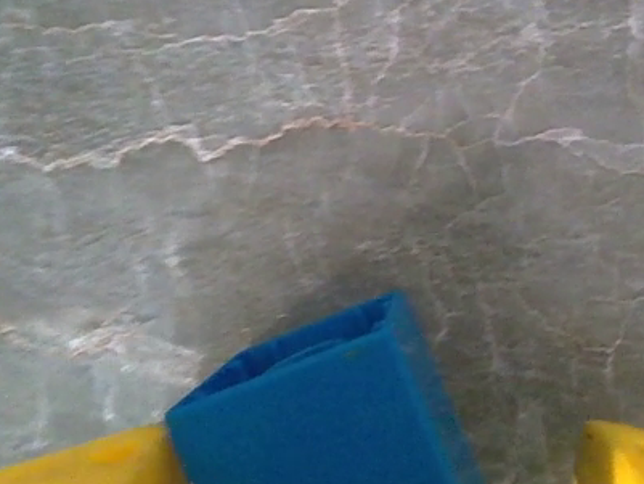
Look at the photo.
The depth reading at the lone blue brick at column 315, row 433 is 79mm.
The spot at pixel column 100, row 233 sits 116mm from the camera.
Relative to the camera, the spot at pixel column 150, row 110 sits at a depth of 113mm.
